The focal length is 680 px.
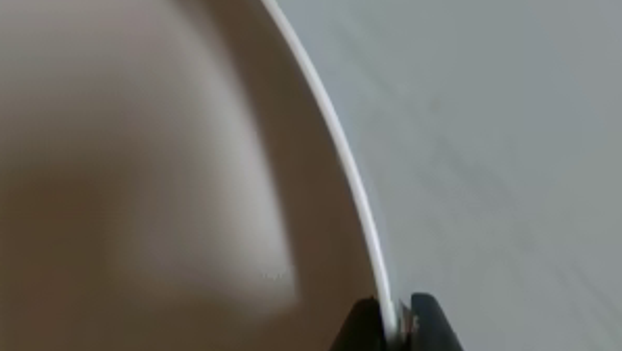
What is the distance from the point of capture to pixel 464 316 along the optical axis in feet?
1.995

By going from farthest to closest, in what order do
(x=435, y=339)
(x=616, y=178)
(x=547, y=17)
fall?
(x=616, y=178) → (x=547, y=17) → (x=435, y=339)

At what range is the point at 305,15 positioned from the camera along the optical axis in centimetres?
45.3

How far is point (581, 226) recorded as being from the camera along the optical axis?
0.515m

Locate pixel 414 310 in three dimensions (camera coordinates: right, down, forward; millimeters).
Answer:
(13, 17, 87)

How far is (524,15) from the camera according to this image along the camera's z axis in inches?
16.40

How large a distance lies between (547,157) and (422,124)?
0.095 m

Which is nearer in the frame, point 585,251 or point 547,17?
point 547,17

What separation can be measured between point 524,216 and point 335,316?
45.4 centimetres

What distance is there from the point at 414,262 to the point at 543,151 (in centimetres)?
15.7

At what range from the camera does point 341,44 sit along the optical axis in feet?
1.513

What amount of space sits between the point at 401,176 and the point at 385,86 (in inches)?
3.21

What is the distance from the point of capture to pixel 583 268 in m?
0.543

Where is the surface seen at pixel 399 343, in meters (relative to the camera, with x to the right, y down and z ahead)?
(0.011, 0.021, 0.085)

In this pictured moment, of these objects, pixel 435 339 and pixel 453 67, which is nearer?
pixel 435 339

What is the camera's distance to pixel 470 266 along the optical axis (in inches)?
22.39

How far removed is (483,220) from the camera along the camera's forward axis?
534 mm
